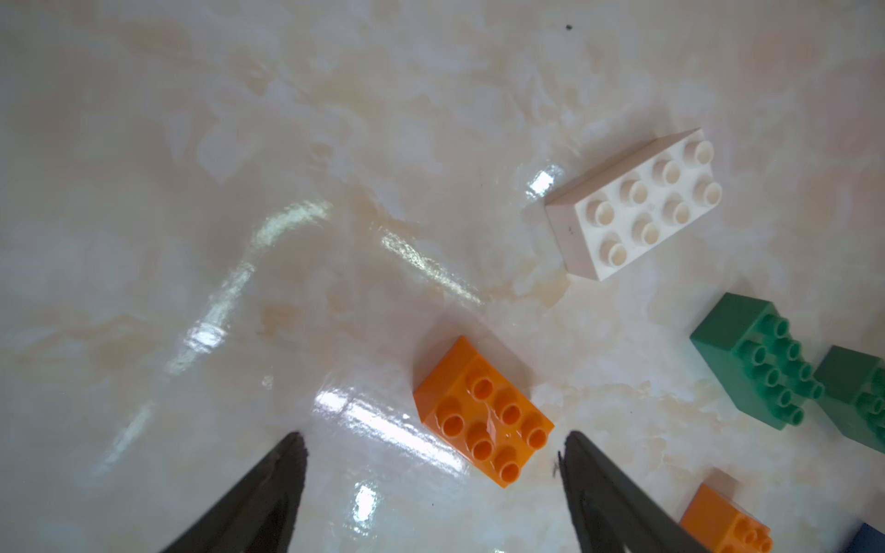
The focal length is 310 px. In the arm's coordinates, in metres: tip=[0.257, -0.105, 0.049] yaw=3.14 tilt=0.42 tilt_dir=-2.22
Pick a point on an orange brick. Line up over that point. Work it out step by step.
Orange brick: at (474, 409)
Where the gripper would land: (422, 405)
Gap right in the image: about 0.020 m
Gap up in the image: about -0.003 m
Image right, in the arm's axes = (cos(yaw), sin(yaw)) = (cos(3.14), sin(3.14)) = (-1.000, 0.002)
Image up, in the arm's axes = (-sin(yaw), cos(yaw)) = (-0.002, -1.000)
Move = gap right * image right + gap up * image up = 0.020 * (-1.000, 0.002) + (-0.003) * (-0.002, -1.000) = (-0.020, 0.003) m
New position = tip + move = (0.257, -0.105) + (-0.020, 0.003) = (0.237, -0.102) m
Distance to move = sqrt((-0.020)^2 + 0.003^2) = 0.02022 m
Lined up before moving (within 0.02 m)? 0.02022 >= 0.02, so no
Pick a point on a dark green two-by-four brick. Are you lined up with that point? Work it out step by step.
Dark green two-by-four brick: at (751, 352)
Where the gripper would land: (422, 405)
Gap right in the image: about 0.151 m
Gap up in the image: about 0.008 m
Image right, in the arm's axes = (cos(yaw), sin(yaw)) = (cos(3.14), sin(3.14)) = (-1.000, 0.002)
Image up, in the arm's axes = (-sin(yaw), cos(yaw)) = (-0.002, -1.000)
Move = gap right * image right + gap up * image up = 0.151 * (-1.000, 0.002) + 0.008 * (-0.002, -1.000) = (-0.151, -0.008) m
New position = tip + move = (0.257, -0.105) + (-0.151, -0.008) = (0.106, -0.113) m
Distance to move = sqrt((-0.151)^2 + (-0.008)^2) = 0.151 m
Lined up (within 0.02 m)? 0.151 >= 0.02, so no
